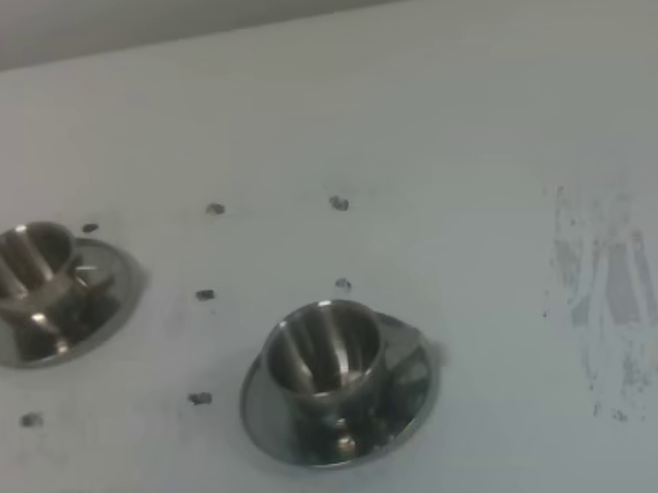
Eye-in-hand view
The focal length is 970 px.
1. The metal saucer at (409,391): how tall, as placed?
In this pose, the height of the metal saucer at (409,391) is 1.7 cm.
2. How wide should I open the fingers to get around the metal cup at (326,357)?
In reality, the metal cup at (326,357) is 5.3 cm wide.
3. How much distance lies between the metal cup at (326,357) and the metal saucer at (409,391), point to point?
The distance of the metal cup at (326,357) from the metal saucer at (409,391) is about 4.2 cm.
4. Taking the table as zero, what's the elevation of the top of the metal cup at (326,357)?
The top of the metal cup at (326,357) is 4.1 cm above the table.
